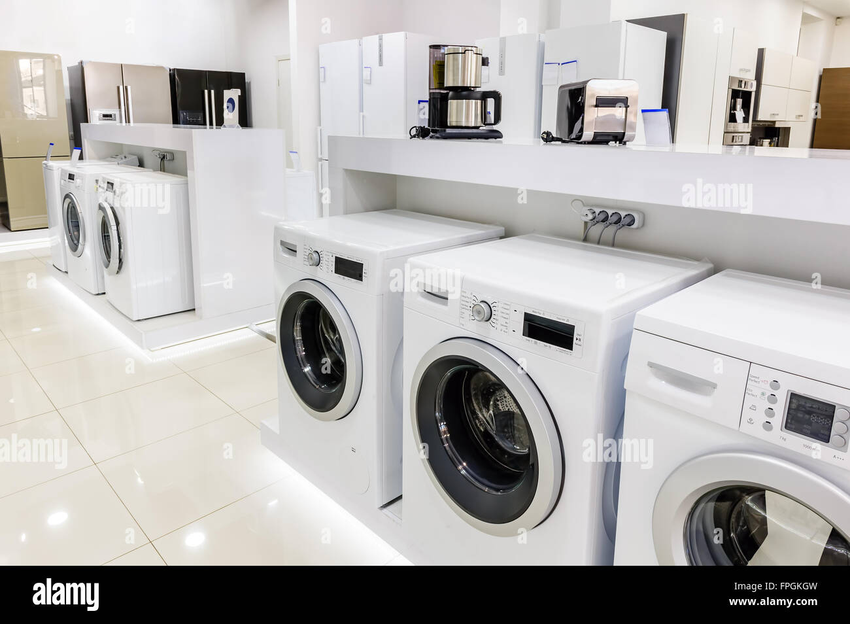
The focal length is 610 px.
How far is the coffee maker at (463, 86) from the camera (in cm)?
222.1
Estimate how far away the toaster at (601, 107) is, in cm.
180.7
